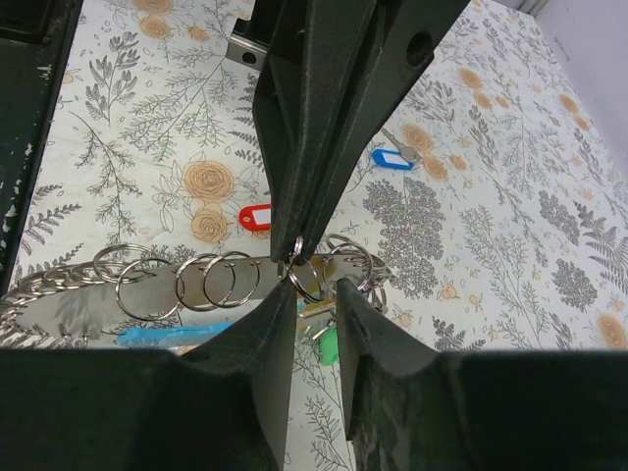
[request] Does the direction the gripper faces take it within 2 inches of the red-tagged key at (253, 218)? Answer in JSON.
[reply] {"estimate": false}
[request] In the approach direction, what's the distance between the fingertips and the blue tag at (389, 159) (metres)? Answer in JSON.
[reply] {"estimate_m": 0.224}
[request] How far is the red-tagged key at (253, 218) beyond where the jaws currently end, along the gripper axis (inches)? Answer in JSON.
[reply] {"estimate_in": 4.8}
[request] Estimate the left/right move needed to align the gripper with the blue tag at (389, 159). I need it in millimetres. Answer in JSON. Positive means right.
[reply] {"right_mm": 71}
